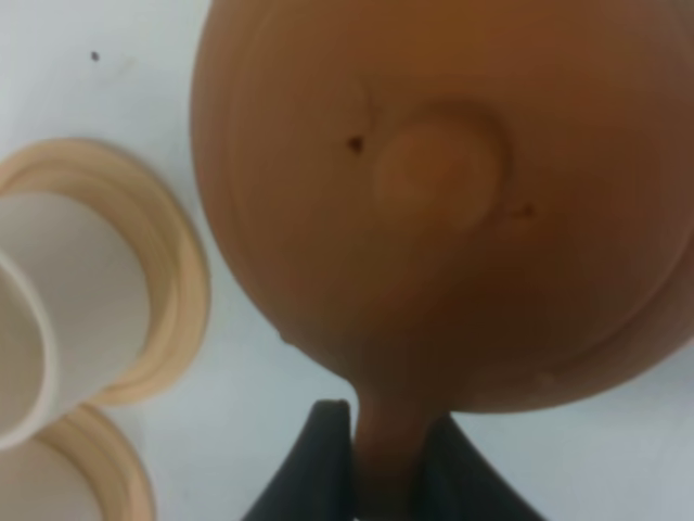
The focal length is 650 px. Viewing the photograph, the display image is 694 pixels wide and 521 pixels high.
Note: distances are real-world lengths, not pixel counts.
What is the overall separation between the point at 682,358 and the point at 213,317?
10.7 cm

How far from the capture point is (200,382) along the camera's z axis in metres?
0.17

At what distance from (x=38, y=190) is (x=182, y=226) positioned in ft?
0.12

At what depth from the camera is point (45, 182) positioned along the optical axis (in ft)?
0.53

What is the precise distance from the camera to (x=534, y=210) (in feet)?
0.33

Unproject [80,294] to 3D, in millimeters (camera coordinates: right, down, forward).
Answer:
(-55, 6, 138)

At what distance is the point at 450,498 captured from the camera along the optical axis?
0.08 metres

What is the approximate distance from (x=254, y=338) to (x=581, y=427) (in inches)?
3.13

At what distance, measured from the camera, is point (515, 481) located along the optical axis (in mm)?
154

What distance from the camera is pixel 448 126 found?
10.0 cm

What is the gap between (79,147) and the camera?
16.2cm

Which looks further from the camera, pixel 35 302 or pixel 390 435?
pixel 35 302

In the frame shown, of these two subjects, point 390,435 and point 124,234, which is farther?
point 124,234

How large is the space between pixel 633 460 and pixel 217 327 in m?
0.10

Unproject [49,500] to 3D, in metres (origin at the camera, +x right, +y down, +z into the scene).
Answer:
(-0.078, 0.062, 0.174)

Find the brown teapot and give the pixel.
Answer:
(434, 195)

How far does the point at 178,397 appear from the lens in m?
0.18
